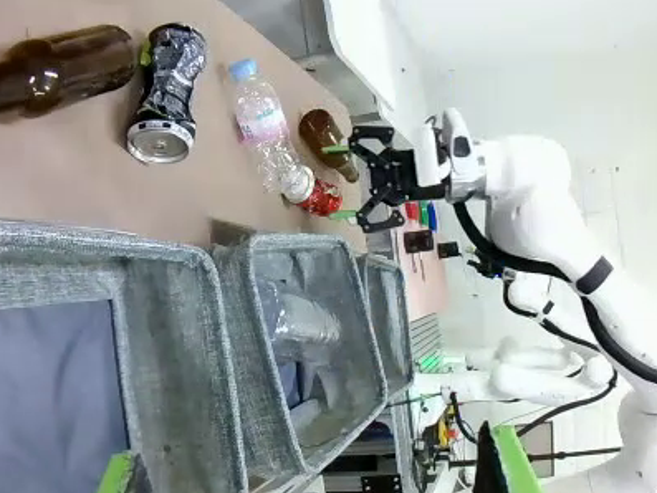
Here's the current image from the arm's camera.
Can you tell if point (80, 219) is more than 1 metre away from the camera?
Nope
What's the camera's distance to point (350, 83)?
Around 1.502 metres
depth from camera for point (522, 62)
Around 3.537 metres
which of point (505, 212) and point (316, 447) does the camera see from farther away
Point (505, 212)
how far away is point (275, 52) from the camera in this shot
Around 0.874 metres
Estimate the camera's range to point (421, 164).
Around 0.762 metres
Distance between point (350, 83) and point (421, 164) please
Around 0.806 metres
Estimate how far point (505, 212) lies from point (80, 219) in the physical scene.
Around 0.565 metres
